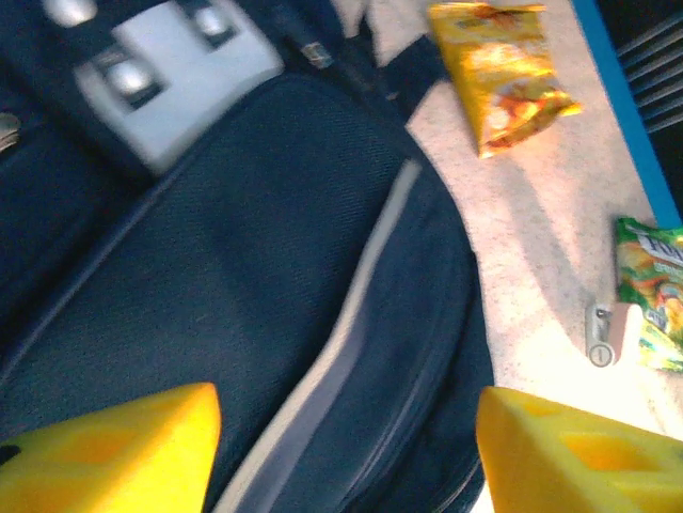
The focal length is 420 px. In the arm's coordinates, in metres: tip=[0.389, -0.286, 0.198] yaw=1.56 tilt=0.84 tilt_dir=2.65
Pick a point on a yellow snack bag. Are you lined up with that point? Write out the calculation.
Yellow snack bag: pixel (502, 75)
Where the gripper would land if lowered straight down: (241, 384)
Gap right in the image ≈ 0.235 m
Gap up in the image ≈ 0.270 m
Image right, in the arm's axes = (cos(yaw), sin(yaw)) = (cos(1.56), sin(1.56)) = (0.011, 1.000)
Image up, in the arm's axes = (-sin(yaw), cos(yaw)) = (-1.000, 0.011)
Move = gap right × image right + gap up × image up = 0.235 × (0.011, 1.000) + 0.270 × (-1.000, 0.011) = (-0.267, 0.238) m
Goal = tip + move = (0.389, -0.286) + (-0.267, 0.238) = (0.122, -0.048) m
Length of the move = √((-0.267)² + 0.238²) = 0.358 m
Lined up (within 0.02 m)? 0.358 ≥ 0.02, so no
